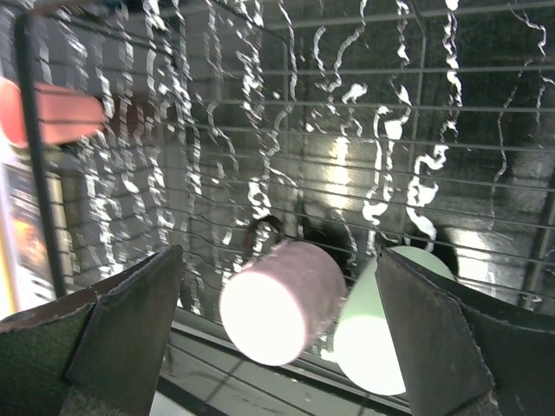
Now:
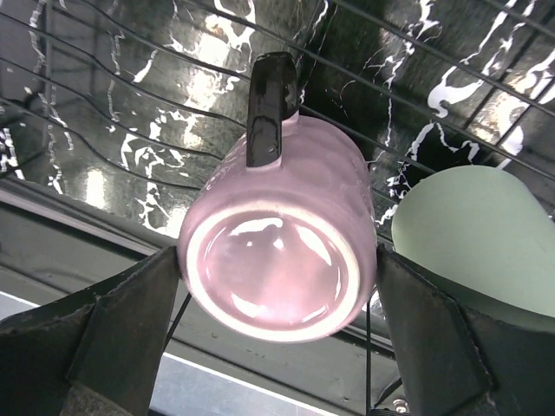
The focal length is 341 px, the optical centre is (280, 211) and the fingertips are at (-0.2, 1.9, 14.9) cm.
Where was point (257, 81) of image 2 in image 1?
[252, 229]
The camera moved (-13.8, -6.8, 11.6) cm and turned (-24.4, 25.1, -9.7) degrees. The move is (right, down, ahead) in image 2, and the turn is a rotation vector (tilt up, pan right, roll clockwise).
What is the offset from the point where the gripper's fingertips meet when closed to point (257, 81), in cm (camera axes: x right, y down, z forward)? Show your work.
In image 1: (252, 229)
Lens distortion: small
With the camera's turn undone = (252, 229) rotated by (24.4, -25.1, 9.7) degrees = (84, 44)
Shift in x = 84 - 257 = -173 px
Pixels from centre = 84 - 280 = -196 px
Depth = (focal length · move right - pixels from centre · move ahead) / shift = (341 · (-13.8) - (-196) · 11.6) / (-173) = (-4705.8 - (-2273.6)) / (-173) = -2432.2 / (-173) = 14.1 cm
Right of the camera = (x - centre x) · depth / focal length = (257 - 280) · 14.1 / 341 = -1.0 cm
Down from the camera = (y - centre y) · depth / focal length = (81 - 211) · 14.1 / 341 = -5.4 cm
From the fingertips = (right, down, depth) - fingertips = (-1.0, -5.4, 14.1) - (-0.2, 1.9, 14.9) = (-0.8, -7.3, -0.8) cm
Between the fingers? no
